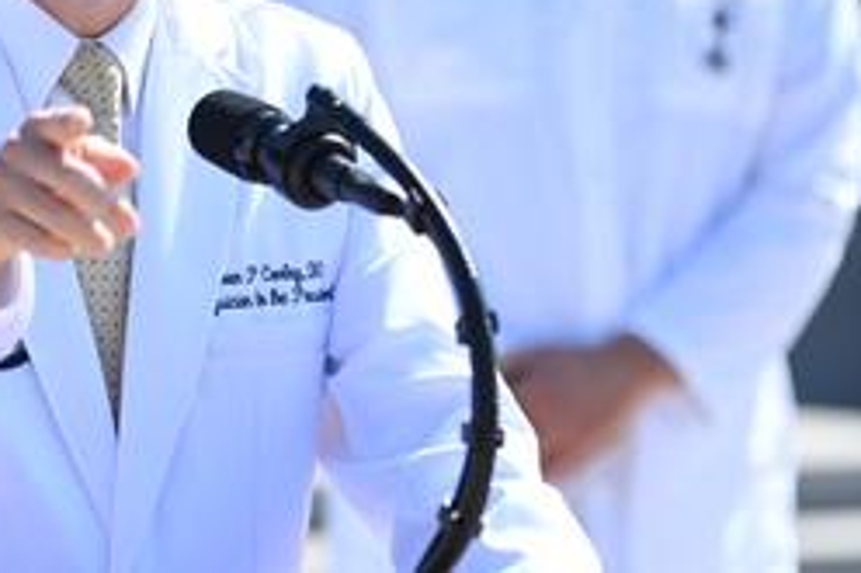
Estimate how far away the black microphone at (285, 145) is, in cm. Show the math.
Edges: (191, 110), (408, 210)
True size across the line of sight ≈ 21.3 cm
Apparent size = √((408 - 191)² + (210 - 110)²) = 239 px
Focal length ≈ 7650 px
Distance from the camera = focal length · true size / apparent size = 7650 · 21.3 / 239 = 681.8 cm
